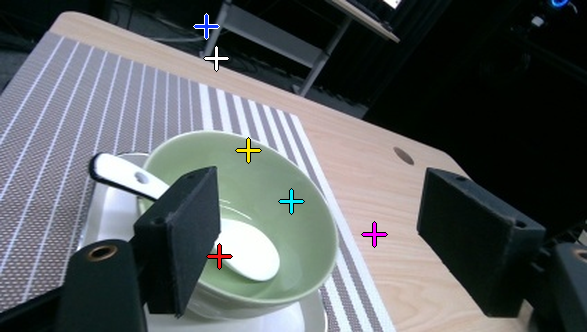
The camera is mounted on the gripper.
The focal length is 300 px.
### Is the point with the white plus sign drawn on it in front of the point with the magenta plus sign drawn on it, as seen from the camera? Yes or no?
no

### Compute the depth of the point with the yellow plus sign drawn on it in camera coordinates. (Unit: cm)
~22.1 centimeters

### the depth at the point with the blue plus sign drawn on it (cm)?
~212.8 centimeters

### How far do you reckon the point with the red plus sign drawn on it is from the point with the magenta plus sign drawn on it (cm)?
~21.1 centimeters

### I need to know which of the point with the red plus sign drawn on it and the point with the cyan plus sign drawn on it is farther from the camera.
the point with the cyan plus sign drawn on it

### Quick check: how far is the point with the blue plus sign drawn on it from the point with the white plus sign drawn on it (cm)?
~26.8 centimeters

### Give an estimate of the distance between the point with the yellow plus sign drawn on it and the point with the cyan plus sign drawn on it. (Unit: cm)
~5.0 centimeters

